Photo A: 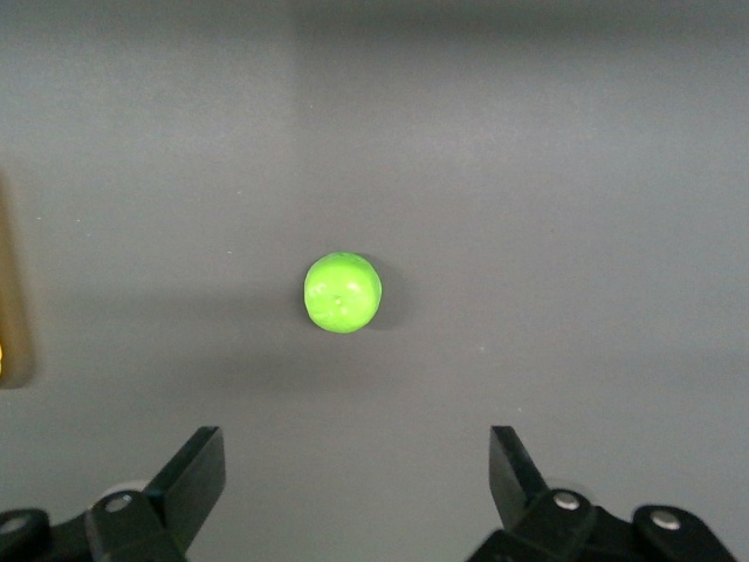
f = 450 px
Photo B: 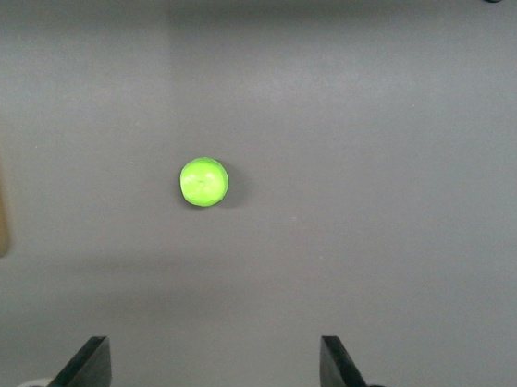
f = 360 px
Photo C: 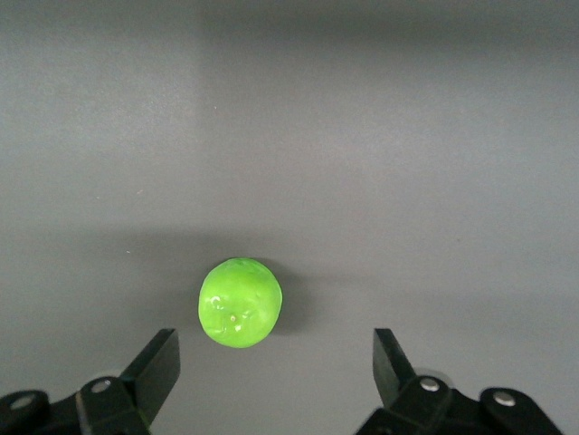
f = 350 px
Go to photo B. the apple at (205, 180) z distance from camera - 538 mm
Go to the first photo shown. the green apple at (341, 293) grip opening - 74 mm
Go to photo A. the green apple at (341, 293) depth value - 414 mm
